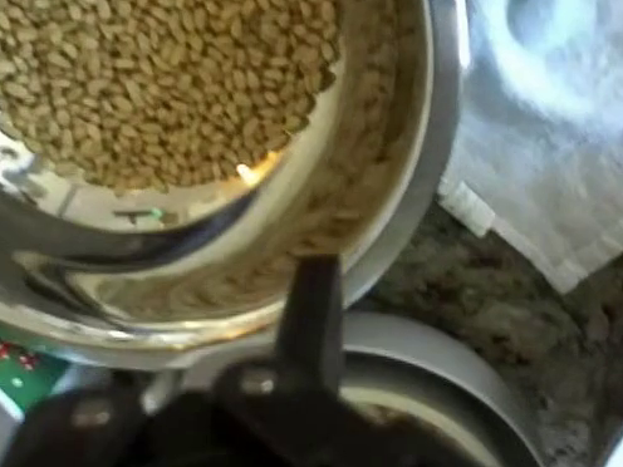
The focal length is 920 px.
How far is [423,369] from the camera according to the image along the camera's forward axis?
34.3cm

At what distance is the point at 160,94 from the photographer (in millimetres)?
371

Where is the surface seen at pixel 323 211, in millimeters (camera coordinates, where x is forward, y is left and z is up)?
(343, -5, 8)

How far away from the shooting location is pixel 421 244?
1.281ft

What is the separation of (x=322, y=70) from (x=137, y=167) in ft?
0.29

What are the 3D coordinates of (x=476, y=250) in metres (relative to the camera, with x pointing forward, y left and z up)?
(0.386, -0.070, -0.007)

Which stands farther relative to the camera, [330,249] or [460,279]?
[460,279]

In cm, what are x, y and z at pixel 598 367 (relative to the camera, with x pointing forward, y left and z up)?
(39.7, -12.6, -5.9)

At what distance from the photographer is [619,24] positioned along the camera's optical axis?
309mm

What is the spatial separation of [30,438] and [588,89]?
0.26 m

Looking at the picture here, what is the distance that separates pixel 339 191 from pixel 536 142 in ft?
0.26

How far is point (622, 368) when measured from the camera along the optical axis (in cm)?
29.8

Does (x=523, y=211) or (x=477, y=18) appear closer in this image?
(x=477, y=18)

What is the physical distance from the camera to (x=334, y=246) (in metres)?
0.33

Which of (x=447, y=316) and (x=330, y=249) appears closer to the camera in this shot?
(x=330, y=249)

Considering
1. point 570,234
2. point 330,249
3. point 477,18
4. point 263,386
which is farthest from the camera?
point 570,234

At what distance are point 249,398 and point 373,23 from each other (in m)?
0.23

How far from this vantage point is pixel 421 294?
1.318ft

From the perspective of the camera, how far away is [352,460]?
0.09 meters

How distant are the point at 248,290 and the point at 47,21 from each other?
0.13 meters

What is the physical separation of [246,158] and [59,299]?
9.0cm

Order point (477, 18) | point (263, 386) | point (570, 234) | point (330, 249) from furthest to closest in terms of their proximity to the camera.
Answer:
point (570, 234) > point (330, 249) > point (477, 18) > point (263, 386)

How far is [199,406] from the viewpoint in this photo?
0.391 ft
